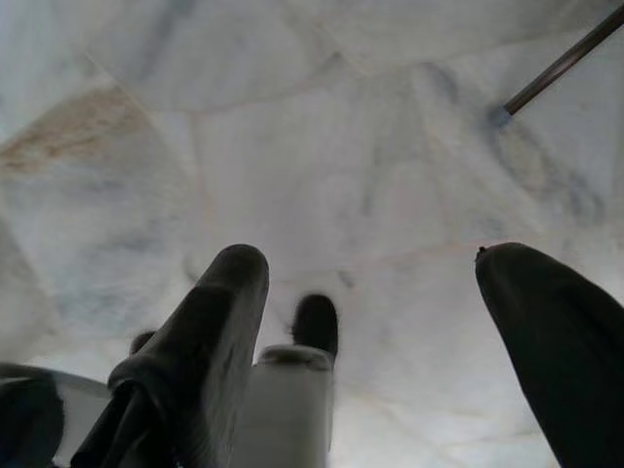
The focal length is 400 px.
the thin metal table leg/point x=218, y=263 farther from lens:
The thin metal table leg.
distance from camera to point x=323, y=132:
652 mm.
